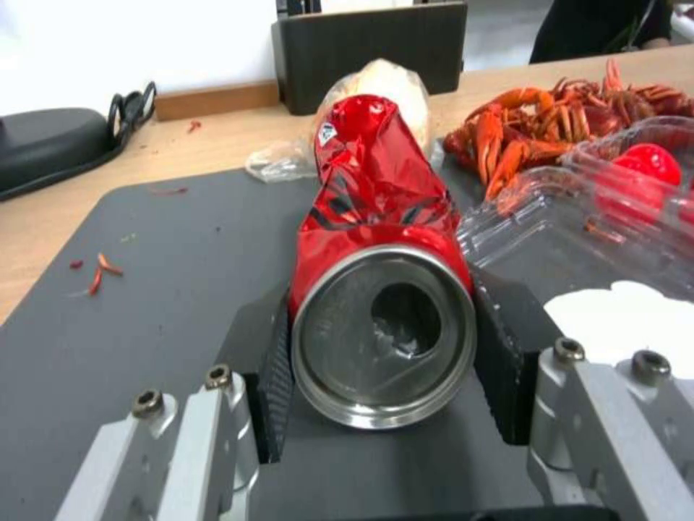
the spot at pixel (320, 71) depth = 40 centimetres
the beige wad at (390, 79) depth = 23 centimetres
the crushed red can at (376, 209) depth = 12 centimetres
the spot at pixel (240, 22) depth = 43 centimetres
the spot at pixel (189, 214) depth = 24 centimetres
